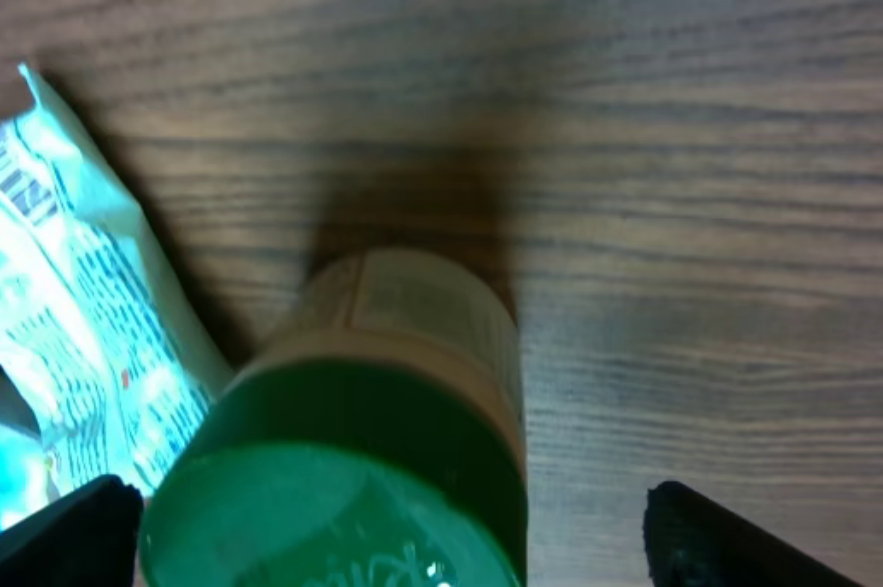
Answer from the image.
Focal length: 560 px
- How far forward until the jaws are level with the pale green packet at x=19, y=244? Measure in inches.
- 2.7 in.
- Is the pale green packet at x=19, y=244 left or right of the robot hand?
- Left.
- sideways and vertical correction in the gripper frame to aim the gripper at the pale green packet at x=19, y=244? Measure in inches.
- Left: 4.1 in, up: 0.9 in.
